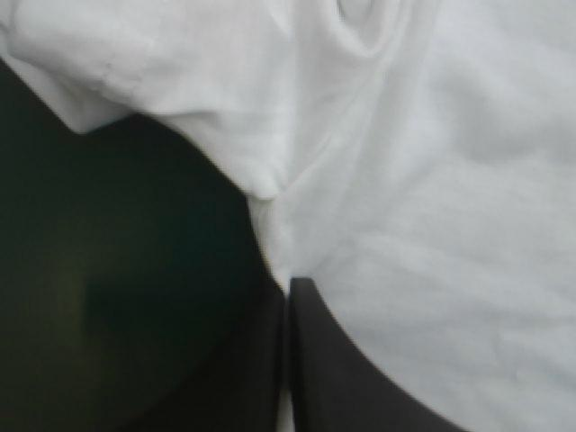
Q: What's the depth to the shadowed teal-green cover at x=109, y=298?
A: roughly 12.1 cm
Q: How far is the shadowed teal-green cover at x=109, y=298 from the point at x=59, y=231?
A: roughly 2.2 cm
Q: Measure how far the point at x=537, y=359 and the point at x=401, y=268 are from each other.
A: roughly 4.9 cm
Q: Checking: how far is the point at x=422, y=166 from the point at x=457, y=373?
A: roughly 6.2 cm
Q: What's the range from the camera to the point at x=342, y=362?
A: roughly 7.8 cm
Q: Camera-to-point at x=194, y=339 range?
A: roughly 12.3 cm
